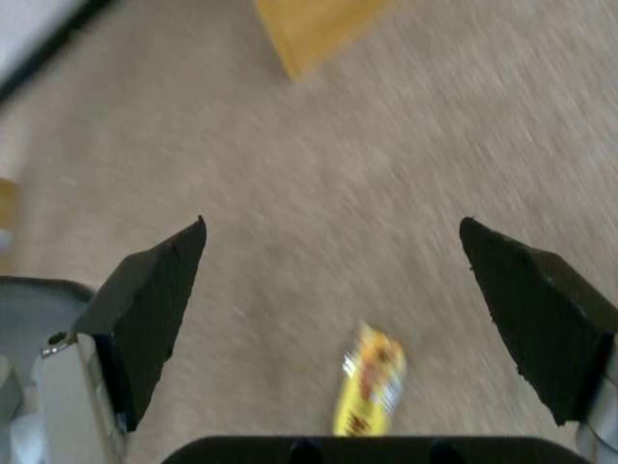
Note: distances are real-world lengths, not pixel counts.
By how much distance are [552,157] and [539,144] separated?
0.016m

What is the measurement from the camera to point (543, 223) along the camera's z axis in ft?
1.042

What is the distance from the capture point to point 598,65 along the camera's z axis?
335mm

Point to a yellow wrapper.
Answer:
(369, 382)

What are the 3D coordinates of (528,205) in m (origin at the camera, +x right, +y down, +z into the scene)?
(0.230, -0.019, 0.327)

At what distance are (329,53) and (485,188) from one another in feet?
0.898

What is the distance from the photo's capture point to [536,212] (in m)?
0.322

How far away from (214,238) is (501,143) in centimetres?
39.2

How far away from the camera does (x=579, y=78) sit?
338mm

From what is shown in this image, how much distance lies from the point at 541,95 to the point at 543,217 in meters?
0.109

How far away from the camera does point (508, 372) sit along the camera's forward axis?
0.978 ft

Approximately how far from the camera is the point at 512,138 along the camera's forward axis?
0.349 meters

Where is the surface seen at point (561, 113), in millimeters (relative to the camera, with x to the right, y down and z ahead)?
(272, -94, 336)

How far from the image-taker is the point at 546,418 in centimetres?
27.6

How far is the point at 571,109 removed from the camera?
33.4 centimetres
